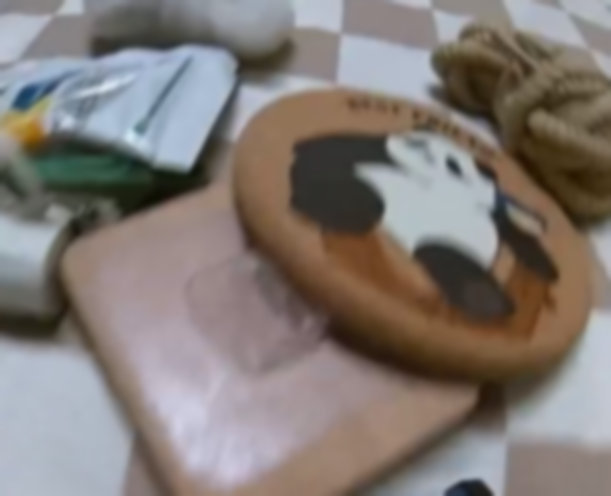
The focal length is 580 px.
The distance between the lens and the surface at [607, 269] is 153mm.
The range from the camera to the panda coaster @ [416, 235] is 125mm.
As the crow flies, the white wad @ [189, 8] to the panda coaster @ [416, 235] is 111mm.
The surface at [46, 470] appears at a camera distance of 100mm.
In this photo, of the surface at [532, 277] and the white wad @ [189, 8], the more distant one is the white wad @ [189, 8].
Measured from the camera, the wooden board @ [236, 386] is 103mm away.
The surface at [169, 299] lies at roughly 113mm from the camera.
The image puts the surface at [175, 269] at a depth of 118mm.
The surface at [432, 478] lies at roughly 109mm from the camera.
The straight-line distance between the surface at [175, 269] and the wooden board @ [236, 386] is 29mm.
